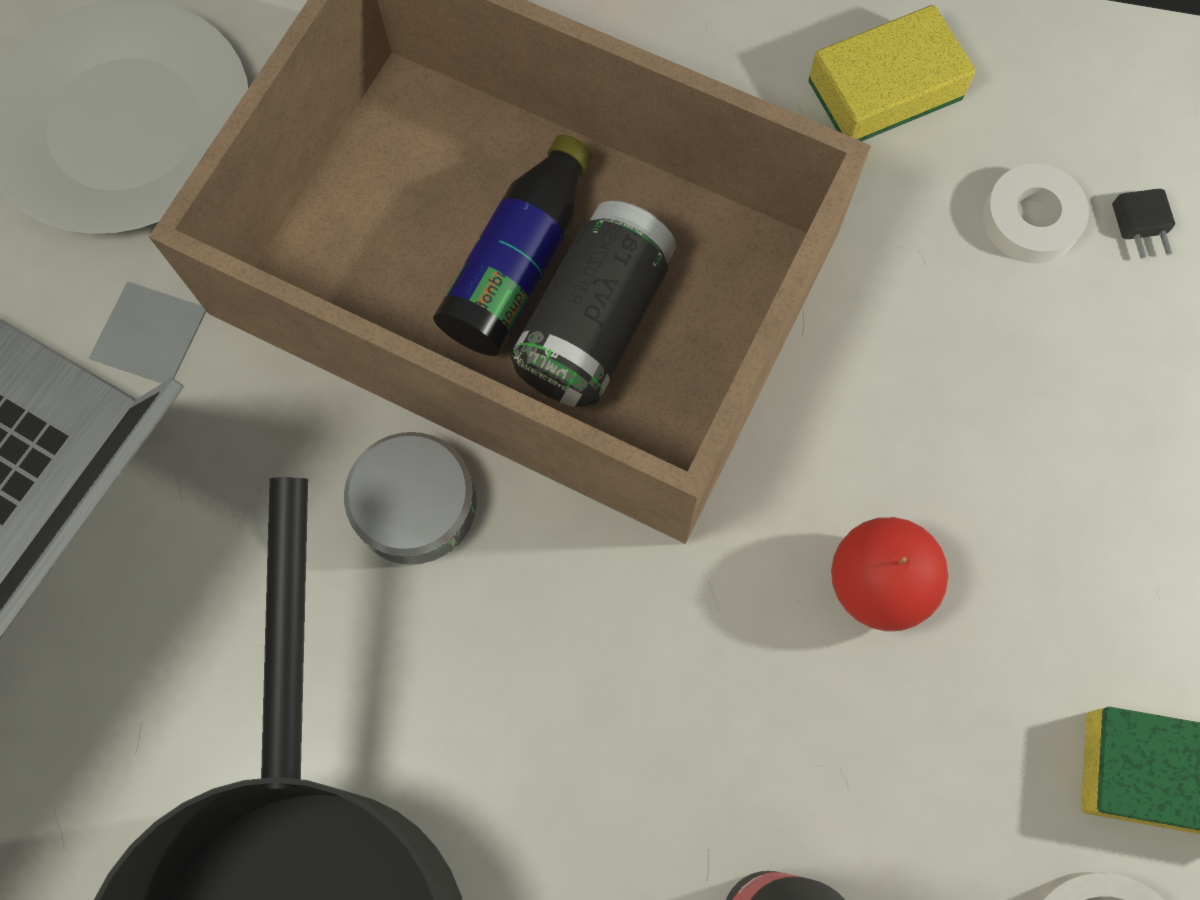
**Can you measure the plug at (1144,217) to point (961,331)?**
Roughly 6.2 inches.

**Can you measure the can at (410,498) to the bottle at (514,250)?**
Roughly 7.2 inches.

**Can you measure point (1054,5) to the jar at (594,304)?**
Roughly 18.1 inches.

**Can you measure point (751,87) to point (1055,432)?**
Roughly 13.5 inches.

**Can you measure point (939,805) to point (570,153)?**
Roughly 19.8 inches.

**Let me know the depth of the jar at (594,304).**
Roughly 31.9 inches.

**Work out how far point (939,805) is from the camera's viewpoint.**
Roughly 30.7 inches.

